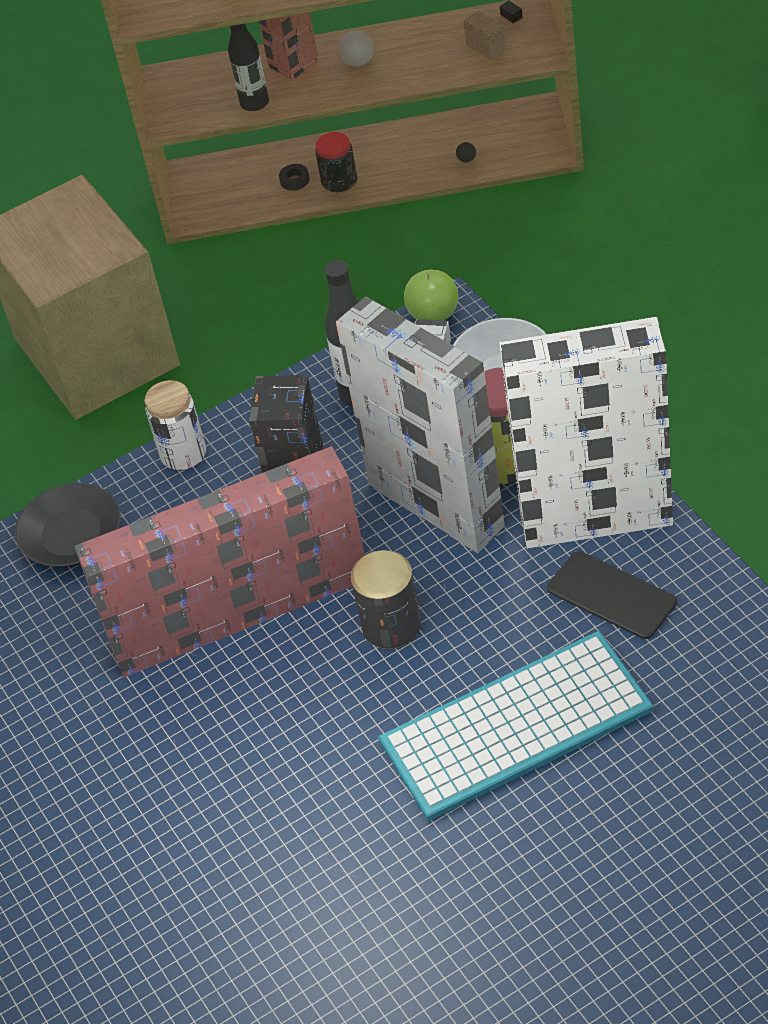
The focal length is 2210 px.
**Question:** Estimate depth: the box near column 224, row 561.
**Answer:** 2.67 m.

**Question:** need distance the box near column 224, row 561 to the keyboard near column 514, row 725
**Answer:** 0.40 m.

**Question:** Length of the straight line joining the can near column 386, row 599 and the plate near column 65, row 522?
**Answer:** 0.51 m.

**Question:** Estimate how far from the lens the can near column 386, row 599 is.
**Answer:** 2.64 m.

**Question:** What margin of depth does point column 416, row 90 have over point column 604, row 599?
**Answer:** 1.73 m.

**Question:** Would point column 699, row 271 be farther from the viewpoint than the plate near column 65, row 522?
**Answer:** Yes.

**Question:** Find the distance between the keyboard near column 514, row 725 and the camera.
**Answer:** 2.61 m.

